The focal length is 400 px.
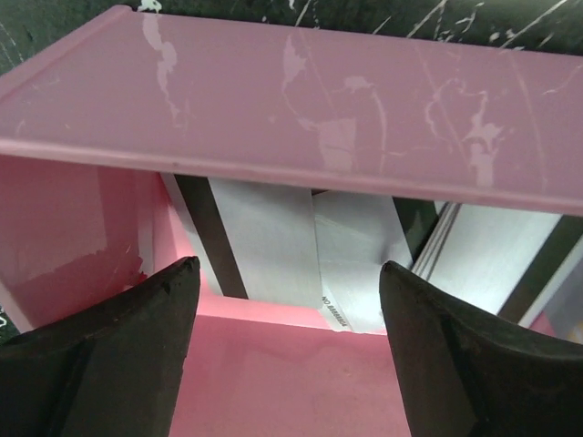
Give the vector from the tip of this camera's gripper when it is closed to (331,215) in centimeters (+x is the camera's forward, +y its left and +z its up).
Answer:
(-0.6, -1.6, 2.0)

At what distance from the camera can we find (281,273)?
16.8 centimetres

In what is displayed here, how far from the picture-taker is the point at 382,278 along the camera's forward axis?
0.15 metres

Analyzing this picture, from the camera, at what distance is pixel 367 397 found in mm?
174

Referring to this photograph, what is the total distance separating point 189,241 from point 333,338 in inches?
3.37

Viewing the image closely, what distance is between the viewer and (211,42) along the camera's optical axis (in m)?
0.10

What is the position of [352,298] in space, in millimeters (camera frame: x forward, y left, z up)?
(176, -27, -36)

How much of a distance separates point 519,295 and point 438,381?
0.09 m

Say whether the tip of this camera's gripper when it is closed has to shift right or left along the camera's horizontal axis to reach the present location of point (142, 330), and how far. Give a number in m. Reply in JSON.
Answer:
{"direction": "left", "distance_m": 0.036}

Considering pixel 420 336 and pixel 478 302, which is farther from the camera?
pixel 478 302

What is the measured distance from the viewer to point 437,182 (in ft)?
0.20

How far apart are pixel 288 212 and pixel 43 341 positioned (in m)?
0.09

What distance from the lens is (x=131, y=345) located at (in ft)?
0.30

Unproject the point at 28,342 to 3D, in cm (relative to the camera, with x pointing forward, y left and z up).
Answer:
(7.3, 4.9, -2.3)

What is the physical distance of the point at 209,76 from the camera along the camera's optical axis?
3.32 inches

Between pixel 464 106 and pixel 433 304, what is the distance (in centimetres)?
4.9

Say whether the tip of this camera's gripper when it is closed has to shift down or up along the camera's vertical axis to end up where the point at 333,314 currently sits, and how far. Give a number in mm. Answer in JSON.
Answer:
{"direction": "down", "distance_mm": 26}

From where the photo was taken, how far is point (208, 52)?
0.09 metres

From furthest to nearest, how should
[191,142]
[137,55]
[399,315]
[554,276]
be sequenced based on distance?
[554,276] → [399,315] → [137,55] → [191,142]

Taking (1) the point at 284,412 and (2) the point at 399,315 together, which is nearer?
(2) the point at 399,315

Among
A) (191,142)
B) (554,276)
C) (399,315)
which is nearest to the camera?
(191,142)

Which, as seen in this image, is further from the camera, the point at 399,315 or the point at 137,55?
the point at 399,315

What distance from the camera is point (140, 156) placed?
0.06m

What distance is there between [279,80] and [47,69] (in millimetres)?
47

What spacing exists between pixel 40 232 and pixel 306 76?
0.07m

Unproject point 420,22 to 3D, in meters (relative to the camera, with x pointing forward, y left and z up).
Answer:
(0.106, -0.035, 0.053)

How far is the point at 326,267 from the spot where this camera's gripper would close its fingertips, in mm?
21
